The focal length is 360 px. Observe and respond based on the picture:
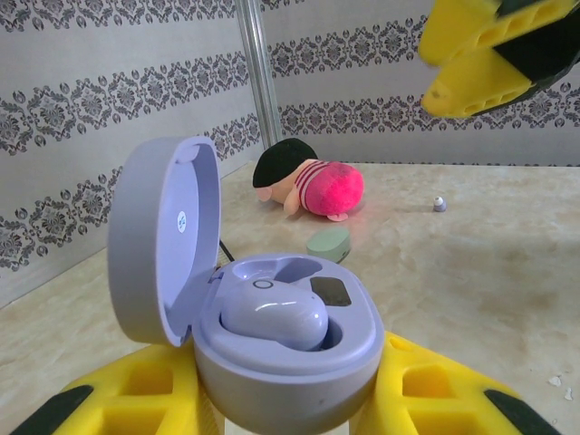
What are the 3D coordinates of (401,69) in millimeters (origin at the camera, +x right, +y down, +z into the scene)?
(222, -284, 666)

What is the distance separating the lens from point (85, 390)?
0.200 feet

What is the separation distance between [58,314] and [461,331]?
1.388 feet

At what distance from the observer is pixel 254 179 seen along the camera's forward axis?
563 mm

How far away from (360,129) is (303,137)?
5.69 inches

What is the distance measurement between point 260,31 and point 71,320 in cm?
66.6

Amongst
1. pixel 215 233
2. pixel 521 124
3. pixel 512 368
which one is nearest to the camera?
pixel 215 233

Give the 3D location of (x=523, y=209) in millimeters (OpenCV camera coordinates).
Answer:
(298, -13, 440)

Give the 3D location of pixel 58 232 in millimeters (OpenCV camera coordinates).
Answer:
(-313, 17, 490)

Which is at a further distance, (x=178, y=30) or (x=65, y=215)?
(x=178, y=30)

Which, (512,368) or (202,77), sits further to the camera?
(202,77)

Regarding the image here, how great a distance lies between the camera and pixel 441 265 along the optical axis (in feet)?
1.215

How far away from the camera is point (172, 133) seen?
2.108ft

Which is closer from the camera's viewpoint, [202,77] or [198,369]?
[198,369]

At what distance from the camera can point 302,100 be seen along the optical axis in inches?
31.57

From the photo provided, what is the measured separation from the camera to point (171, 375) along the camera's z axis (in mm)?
67

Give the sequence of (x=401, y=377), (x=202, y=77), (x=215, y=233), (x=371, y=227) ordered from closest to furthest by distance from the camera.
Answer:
(x=401, y=377)
(x=215, y=233)
(x=371, y=227)
(x=202, y=77)

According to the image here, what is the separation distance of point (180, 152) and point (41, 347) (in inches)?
15.34

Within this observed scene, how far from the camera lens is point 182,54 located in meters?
0.644

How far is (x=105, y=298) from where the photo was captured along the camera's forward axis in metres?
0.421

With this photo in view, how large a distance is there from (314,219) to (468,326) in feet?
0.861

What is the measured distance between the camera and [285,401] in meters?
0.058

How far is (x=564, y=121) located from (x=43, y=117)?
78.2cm
